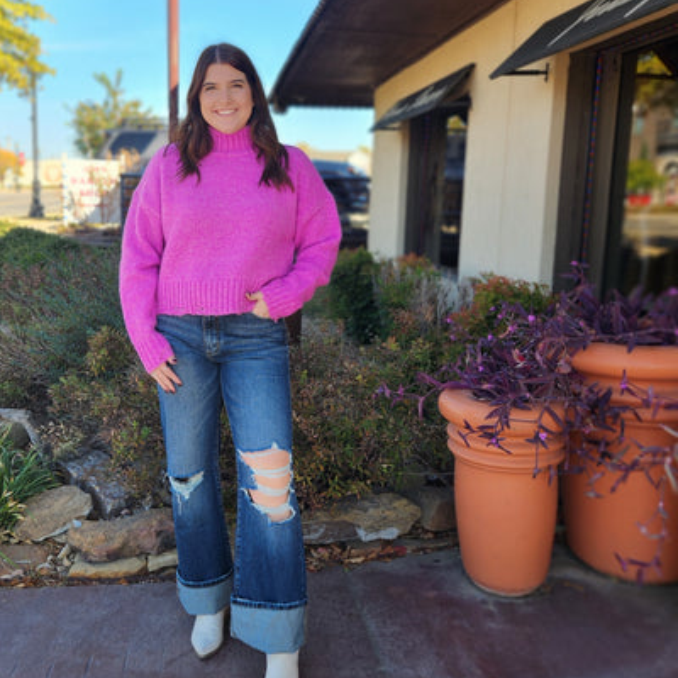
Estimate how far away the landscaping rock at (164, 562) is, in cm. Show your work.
Edges: (146, 566), (177, 557)
Physical size ~ 13.0 cm
Size in the image = sqrt((177 - 146)**2 + (566 - 557)**2) = 32 px
Focal length ~ 650 px
Distance from the camera = focal length * physical size / size in the image = 650 * 13.0 / 32 = 264.1 cm
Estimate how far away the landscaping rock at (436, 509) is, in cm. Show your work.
Edges: (434, 486), (434, 533)
Physical size ~ 20.7 cm
Size in the image = 533 - 486 = 47 px
Distance from the camera = focal length * physical size / size in the image = 650 * 20.7 / 47 = 286.3 cm
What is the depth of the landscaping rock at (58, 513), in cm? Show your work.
Edges: (14, 536), (90, 494)
Physical size ~ 36.9 cm
Size in the image = sqrt((90 - 14)**2 + (536 - 494)**2) = 87 px
Distance from the camera = focal length * physical size / size in the image = 650 * 36.9 / 87 = 275.7 cm
